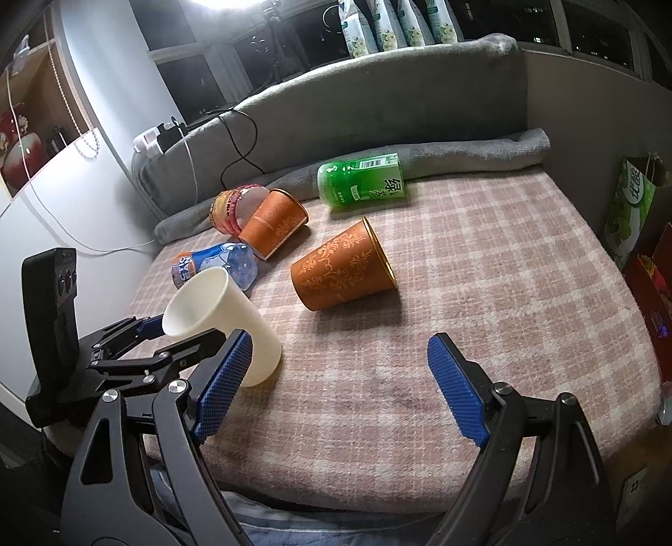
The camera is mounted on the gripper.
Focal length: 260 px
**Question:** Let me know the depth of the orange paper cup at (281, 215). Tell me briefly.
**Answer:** Roughly 32.4 cm.

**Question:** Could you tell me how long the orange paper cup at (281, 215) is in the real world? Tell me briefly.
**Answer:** Probably 8.4 cm.

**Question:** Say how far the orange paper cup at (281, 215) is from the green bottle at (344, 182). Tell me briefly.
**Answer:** Just about 9.3 cm.

